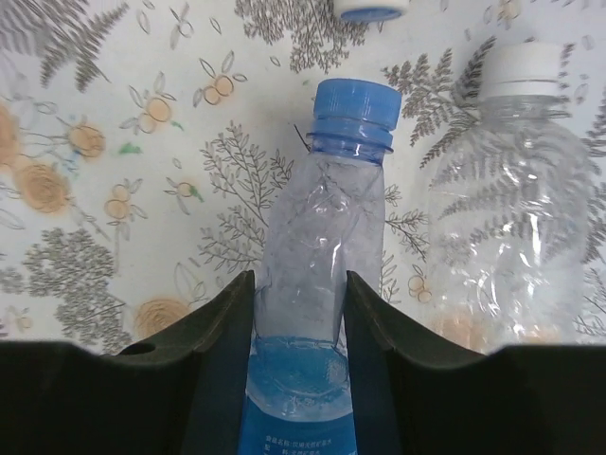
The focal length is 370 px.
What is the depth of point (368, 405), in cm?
8.5
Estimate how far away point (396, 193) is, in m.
0.200
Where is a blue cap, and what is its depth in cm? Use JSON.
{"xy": [352, 108], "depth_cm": 12.7}
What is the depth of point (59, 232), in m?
0.213
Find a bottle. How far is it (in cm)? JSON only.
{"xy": [507, 194], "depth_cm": 19.8}
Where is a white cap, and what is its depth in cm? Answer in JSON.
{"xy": [525, 68], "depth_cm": 14.8}
